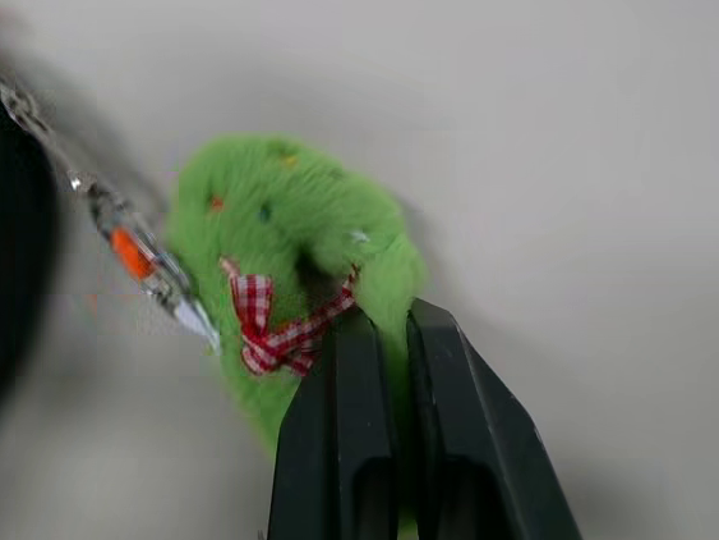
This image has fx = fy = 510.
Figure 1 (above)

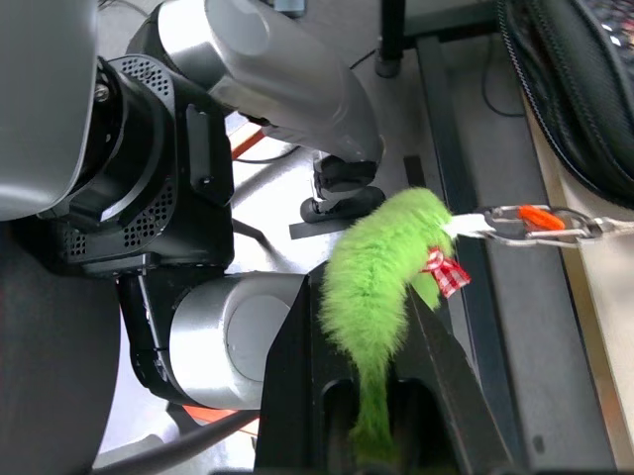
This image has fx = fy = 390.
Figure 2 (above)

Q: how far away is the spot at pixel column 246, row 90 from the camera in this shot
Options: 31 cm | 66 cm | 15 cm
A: 31 cm
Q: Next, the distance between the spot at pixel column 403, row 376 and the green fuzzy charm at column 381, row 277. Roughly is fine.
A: 2 cm
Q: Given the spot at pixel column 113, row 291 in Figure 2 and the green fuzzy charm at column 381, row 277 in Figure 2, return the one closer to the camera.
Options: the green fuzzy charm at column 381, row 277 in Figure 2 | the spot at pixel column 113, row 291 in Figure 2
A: the green fuzzy charm at column 381, row 277 in Figure 2
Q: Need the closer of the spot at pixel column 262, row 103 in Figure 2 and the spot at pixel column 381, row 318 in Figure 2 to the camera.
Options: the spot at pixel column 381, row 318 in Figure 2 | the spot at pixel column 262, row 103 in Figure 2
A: the spot at pixel column 381, row 318 in Figure 2
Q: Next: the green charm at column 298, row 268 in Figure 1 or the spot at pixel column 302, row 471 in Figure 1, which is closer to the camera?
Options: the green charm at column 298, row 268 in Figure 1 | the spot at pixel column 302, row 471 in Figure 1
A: the spot at pixel column 302, row 471 in Figure 1
